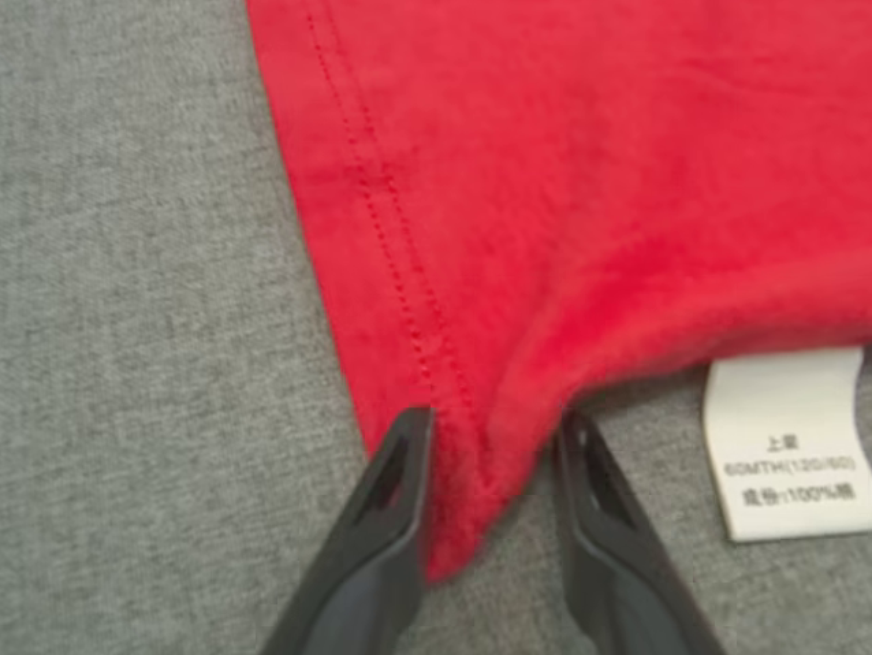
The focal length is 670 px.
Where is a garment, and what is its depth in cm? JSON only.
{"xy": [671, 146], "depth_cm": 12.5}
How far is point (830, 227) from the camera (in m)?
0.121
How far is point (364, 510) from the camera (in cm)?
8.3
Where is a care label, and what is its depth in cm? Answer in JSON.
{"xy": [798, 488], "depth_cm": 10.0}
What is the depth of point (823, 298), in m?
0.108
